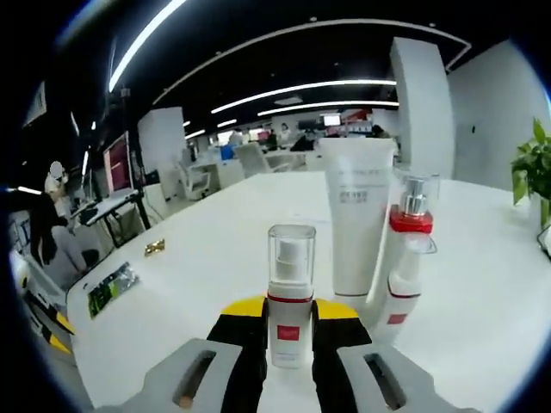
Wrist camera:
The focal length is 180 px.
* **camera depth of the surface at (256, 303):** 3.7 inches
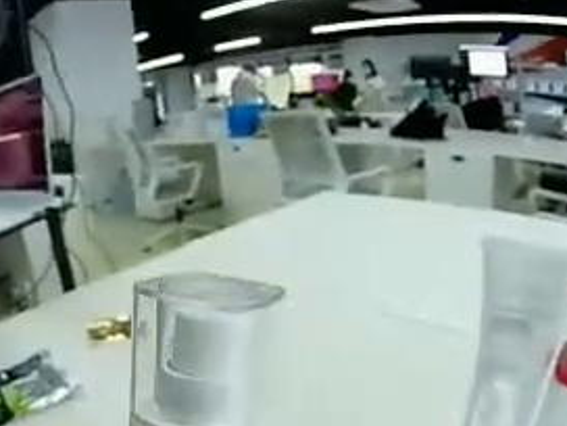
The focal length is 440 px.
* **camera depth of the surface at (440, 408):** 14.1 inches
